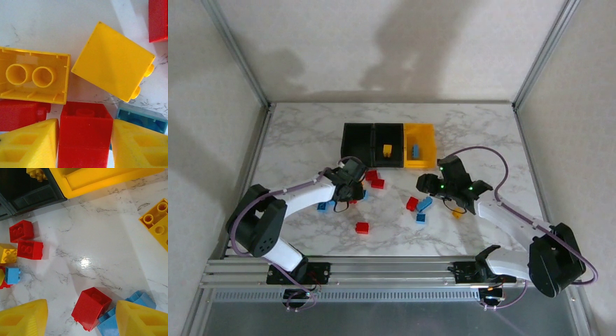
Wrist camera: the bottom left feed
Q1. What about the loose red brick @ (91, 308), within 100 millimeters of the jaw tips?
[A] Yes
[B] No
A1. [A]

